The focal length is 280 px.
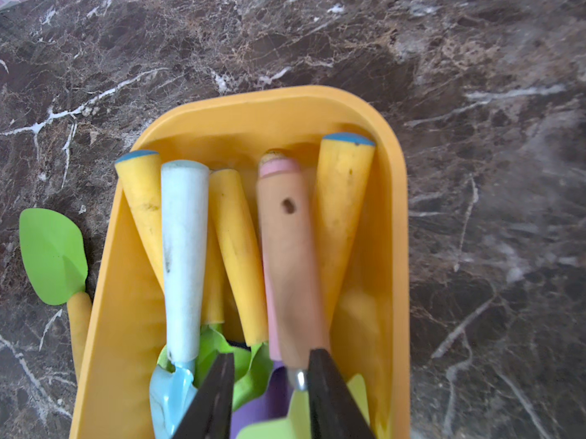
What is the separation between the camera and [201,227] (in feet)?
0.48

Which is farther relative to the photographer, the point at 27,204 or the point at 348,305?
the point at 27,204

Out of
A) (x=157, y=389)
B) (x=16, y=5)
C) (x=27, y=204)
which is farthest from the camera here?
(x=16, y=5)

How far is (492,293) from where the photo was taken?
16.5cm

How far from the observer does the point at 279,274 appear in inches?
5.17

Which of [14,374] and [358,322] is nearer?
[358,322]

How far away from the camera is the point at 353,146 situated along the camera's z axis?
0.415ft

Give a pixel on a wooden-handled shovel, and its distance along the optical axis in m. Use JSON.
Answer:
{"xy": [290, 263], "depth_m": 0.131}

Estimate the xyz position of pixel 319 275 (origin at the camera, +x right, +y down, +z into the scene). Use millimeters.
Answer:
(12, 25, 140)

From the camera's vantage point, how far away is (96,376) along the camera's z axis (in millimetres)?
151

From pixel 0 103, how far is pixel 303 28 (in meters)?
0.42

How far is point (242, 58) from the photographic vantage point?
238 mm

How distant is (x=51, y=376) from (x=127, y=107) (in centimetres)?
24.8

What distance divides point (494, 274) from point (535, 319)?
2.5cm

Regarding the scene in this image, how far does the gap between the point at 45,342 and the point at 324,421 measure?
0.30 metres

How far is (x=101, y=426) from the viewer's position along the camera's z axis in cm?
15.3

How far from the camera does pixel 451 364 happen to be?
164mm

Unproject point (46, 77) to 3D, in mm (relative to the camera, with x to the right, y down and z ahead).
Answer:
(-313, -168, 317)
